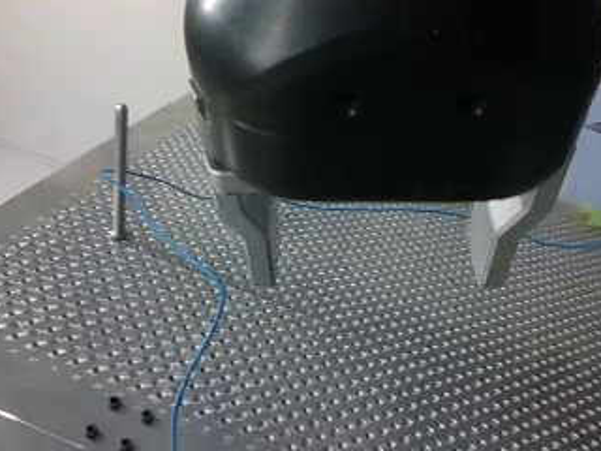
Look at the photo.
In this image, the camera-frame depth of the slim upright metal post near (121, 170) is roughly 602 mm.
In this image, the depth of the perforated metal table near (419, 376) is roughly 566 mm.
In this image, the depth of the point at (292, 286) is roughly 639 mm.
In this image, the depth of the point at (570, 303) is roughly 718 mm.
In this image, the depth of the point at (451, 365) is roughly 586 mm.
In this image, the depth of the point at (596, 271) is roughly 795 mm.
